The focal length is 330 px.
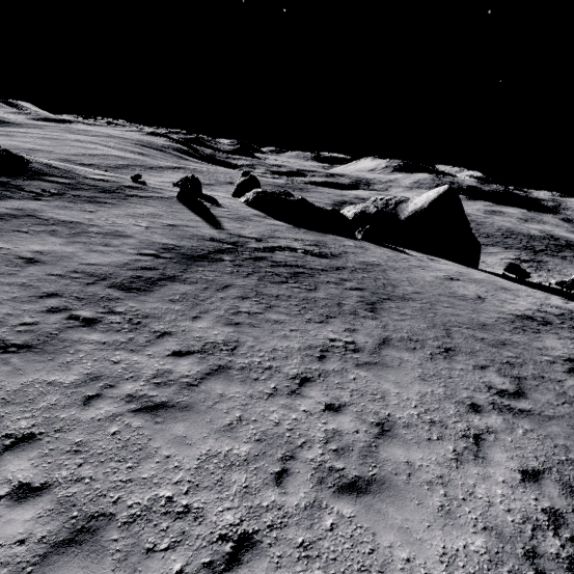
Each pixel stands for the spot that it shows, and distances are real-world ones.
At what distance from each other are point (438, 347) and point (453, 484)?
5735mm

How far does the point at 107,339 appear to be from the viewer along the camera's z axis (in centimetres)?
862

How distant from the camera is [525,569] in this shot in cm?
535

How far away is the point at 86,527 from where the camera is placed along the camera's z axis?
464 centimetres

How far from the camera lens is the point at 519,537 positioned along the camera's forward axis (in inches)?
229

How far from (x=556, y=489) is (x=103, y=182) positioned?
1163 inches

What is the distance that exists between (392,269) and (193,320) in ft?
41.7

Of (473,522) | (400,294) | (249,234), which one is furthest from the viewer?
(249,234)

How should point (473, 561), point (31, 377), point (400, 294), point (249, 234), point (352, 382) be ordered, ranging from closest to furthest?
1. point (473, 561)
2. point (31, 377)
3. point (352, 382)
4. point (400, 294)
5. point (249, 234)

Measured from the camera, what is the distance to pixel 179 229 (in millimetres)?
18380

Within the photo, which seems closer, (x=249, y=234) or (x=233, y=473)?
(x=233, y=473)

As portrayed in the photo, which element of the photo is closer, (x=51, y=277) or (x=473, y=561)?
(x=473, y=561)

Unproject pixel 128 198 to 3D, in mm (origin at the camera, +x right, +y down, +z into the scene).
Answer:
(-10903, -6062, 22195)

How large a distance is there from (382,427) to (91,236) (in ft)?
48.3

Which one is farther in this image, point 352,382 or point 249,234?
point 249,234

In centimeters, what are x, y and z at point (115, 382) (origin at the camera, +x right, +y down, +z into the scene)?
(-381, 211, 729)

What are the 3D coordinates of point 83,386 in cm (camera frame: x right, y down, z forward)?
(-436, 212, 700)

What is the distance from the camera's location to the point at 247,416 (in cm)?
712

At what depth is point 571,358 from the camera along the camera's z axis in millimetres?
12691

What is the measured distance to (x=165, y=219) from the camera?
19626mm

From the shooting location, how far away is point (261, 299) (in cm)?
1256

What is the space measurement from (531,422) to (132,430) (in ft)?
31.3

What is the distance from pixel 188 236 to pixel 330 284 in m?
8.19
